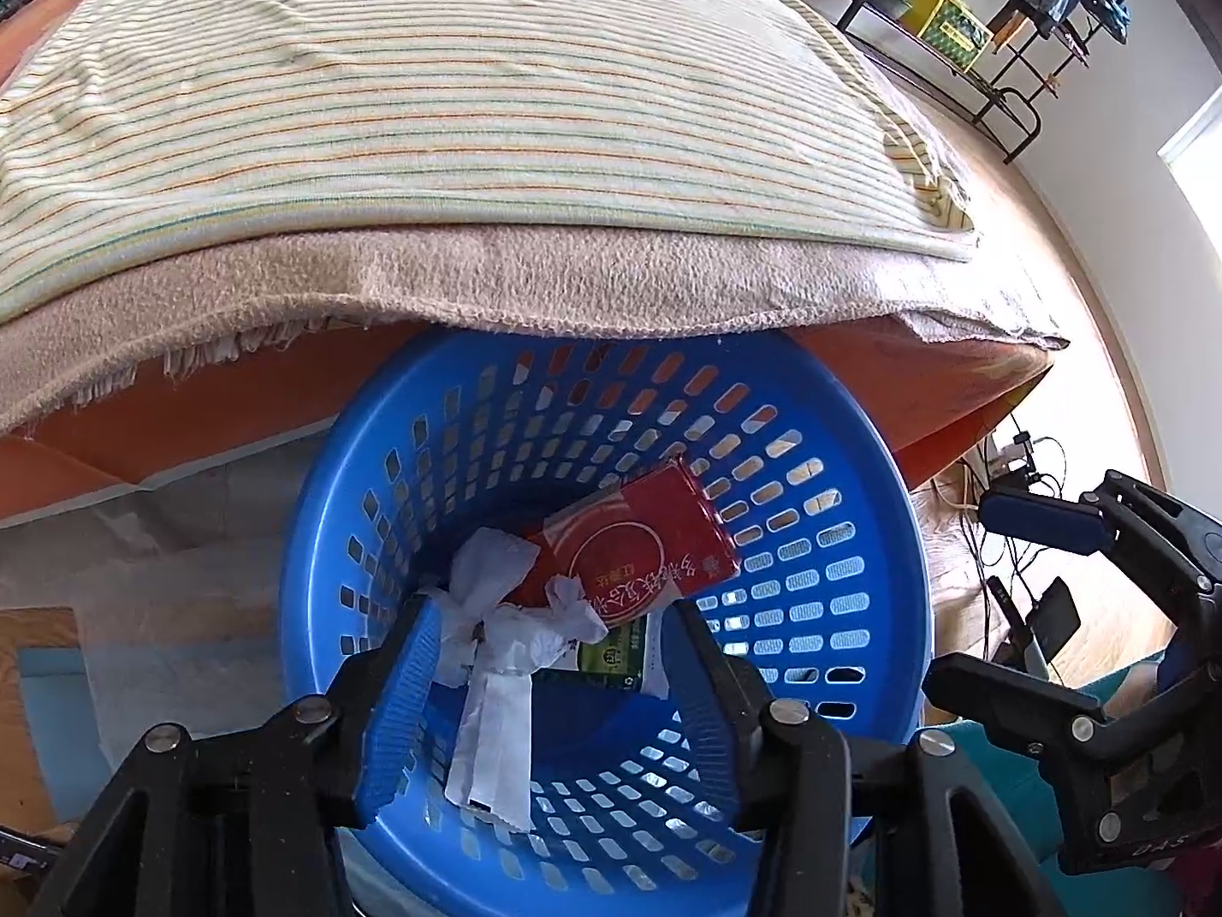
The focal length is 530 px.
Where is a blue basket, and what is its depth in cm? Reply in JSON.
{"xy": [871, 449], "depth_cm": 20.5}
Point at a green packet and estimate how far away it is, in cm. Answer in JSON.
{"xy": [614, 663], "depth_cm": 35.5}
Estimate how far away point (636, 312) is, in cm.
13.4
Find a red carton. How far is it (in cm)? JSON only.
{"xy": [640, 548], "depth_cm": 30.6}
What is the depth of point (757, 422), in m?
0.246
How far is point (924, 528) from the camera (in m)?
0.549
